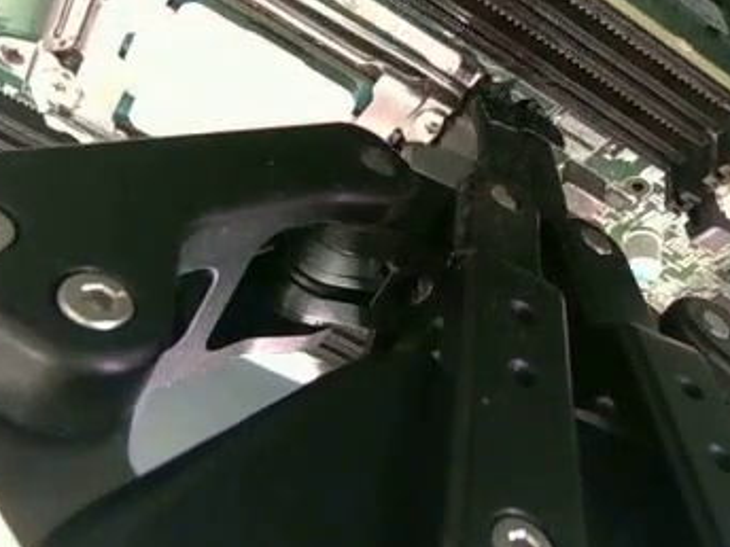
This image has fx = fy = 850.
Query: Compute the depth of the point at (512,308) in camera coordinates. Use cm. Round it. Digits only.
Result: 9
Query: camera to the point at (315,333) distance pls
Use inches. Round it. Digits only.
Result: 4
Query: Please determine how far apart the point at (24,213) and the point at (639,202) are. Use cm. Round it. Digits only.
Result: 13
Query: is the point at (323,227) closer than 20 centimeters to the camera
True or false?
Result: true
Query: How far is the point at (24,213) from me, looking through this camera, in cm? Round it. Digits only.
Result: 8
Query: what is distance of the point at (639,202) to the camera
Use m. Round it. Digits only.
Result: 0.18
